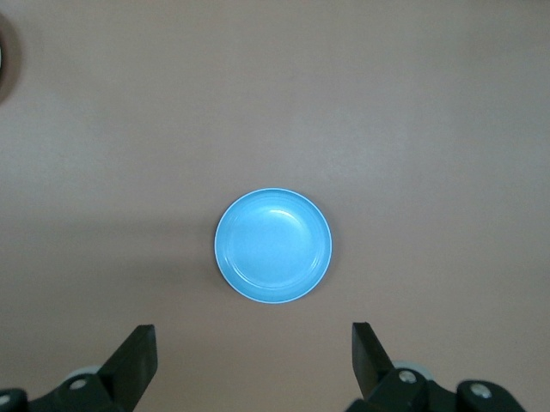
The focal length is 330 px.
width of the blue plate? Report lengths in inches. Answer: about 7.7 inches
From where this photo was taken, how far away is the blue plate? Report lengths in inches. Answer: about 22.8 inches
